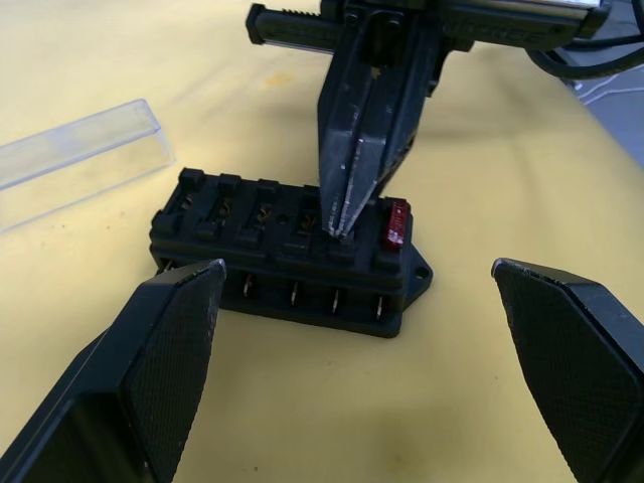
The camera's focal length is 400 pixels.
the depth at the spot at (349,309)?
around 5.3 inches
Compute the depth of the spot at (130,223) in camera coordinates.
around 7.0 inches
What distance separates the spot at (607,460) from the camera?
around 2.5 inches
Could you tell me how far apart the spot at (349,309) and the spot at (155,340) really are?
around 3.1 inches
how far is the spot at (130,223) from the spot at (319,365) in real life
around 4.3 inches
